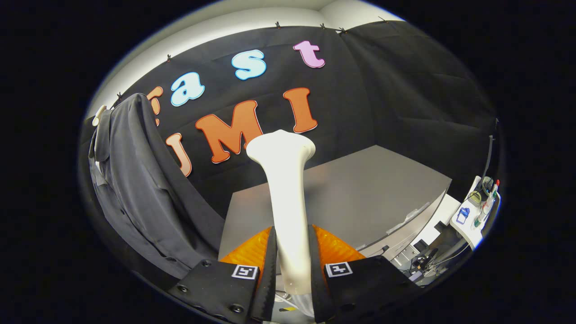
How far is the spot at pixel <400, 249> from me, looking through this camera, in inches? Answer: ~5.8 inches
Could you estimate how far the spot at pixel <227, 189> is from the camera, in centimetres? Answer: ~82.7 centimetres
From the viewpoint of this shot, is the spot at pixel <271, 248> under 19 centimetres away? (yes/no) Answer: yes
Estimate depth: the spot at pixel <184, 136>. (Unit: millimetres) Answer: ~645 millimetres
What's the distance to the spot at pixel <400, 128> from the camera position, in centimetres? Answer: ~85.0 centimetres
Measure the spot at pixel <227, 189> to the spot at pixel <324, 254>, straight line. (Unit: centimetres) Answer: ~84.9 centimetres
